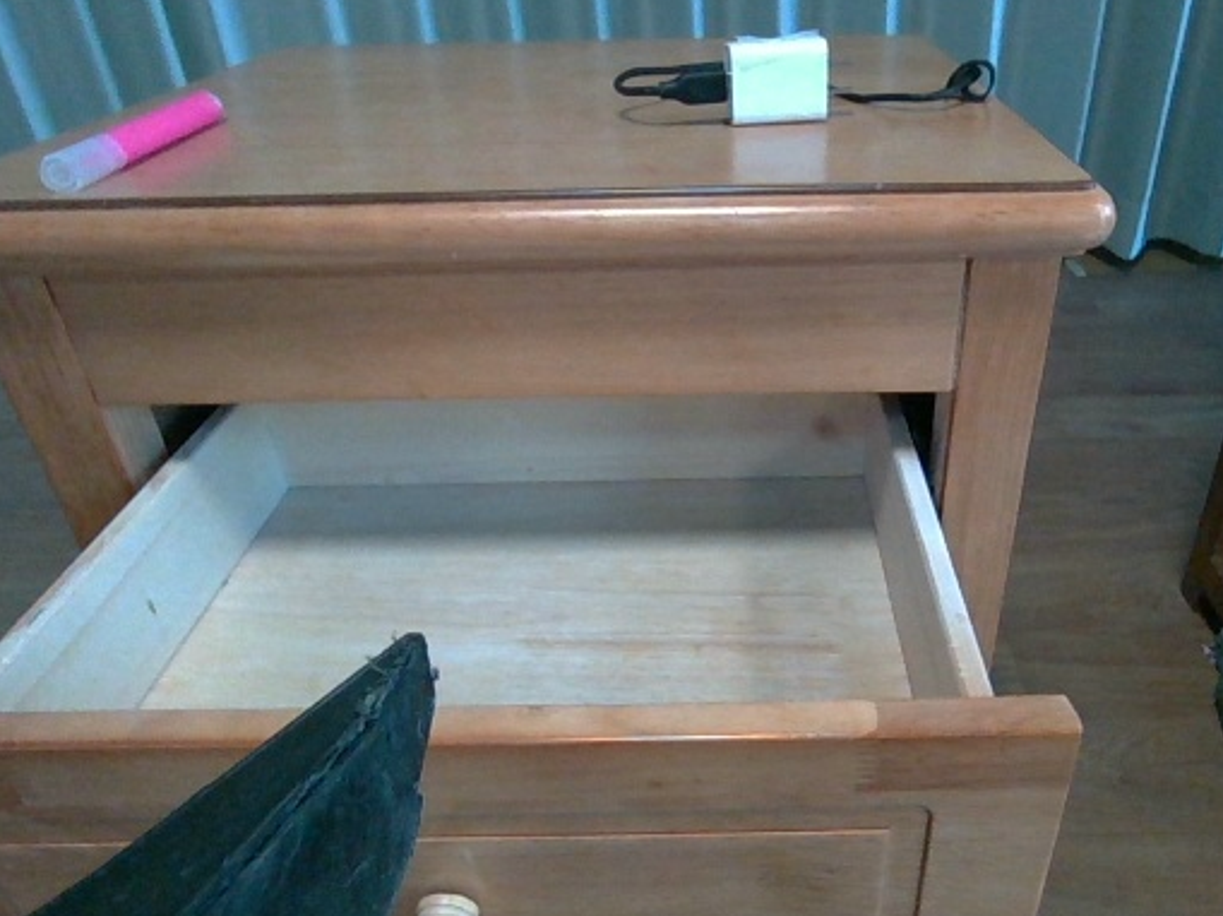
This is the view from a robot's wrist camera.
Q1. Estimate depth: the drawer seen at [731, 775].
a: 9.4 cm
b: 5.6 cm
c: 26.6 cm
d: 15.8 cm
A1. c

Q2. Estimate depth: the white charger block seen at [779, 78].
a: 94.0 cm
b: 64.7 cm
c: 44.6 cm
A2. c

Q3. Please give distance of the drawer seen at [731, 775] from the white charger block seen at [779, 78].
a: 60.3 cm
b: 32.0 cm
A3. b

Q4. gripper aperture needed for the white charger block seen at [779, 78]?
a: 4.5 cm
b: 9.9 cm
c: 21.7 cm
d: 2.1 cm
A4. a

